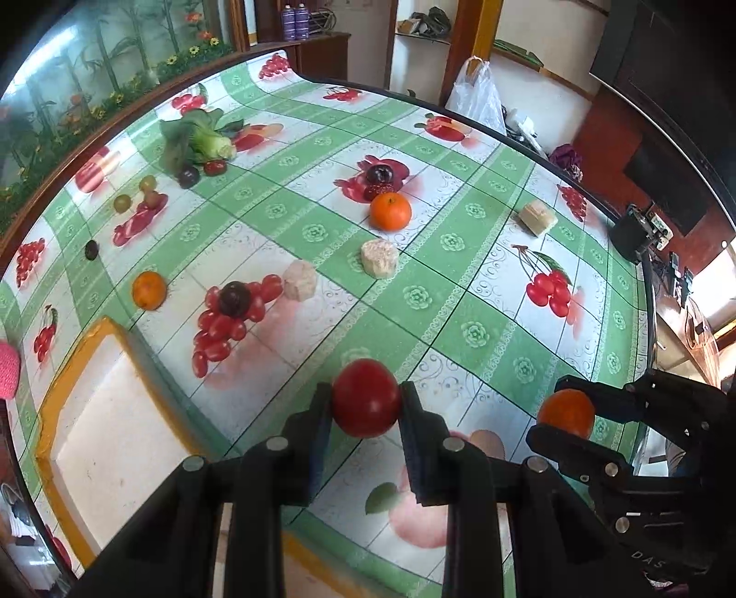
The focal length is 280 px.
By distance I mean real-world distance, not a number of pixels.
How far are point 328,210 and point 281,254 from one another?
2.44 inches

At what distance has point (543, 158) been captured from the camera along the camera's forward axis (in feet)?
1.049

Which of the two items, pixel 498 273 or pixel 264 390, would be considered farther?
pixel 498 273

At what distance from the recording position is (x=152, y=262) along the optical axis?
0.213 m

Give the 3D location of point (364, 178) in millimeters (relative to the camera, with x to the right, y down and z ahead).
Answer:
(1, -143, 268)

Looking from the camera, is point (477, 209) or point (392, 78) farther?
point (392, 78)

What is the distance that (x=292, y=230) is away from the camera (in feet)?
0.756

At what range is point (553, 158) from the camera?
2.849 feet

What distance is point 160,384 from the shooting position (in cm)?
15.1

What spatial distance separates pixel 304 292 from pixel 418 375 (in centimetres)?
9.6

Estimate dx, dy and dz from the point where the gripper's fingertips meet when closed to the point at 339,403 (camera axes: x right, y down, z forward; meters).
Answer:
(-0.009, -0.002, -0.026)

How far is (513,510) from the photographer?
58 millimetres

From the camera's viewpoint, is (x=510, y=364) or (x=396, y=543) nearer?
(x=396, y=543)

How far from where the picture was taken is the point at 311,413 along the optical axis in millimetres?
96

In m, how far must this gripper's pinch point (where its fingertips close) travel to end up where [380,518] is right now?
0.088

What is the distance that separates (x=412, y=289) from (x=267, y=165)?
8.64 inches

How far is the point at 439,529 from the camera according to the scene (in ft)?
0.445

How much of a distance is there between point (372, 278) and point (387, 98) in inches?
14.94

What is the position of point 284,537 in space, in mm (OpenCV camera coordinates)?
(-37, 103, 98)

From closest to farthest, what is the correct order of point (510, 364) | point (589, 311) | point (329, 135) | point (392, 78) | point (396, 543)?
point (396, 543) < point (510, 364) < point (589, 311) < point (329, 135) < point (392, 78)

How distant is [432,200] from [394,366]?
0.171 m

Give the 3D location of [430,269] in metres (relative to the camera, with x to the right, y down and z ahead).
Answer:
(0.054, -0.038, 0.220)

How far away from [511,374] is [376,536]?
5.67 inches

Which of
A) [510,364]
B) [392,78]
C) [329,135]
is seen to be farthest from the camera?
[392,78]

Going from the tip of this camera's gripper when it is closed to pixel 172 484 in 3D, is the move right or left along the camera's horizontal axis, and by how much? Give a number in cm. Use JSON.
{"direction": "left", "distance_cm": 5.2}

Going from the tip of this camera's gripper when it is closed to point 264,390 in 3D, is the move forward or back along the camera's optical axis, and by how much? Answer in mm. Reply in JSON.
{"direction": "forward", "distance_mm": 42}

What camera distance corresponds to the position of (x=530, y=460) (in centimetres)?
6.5
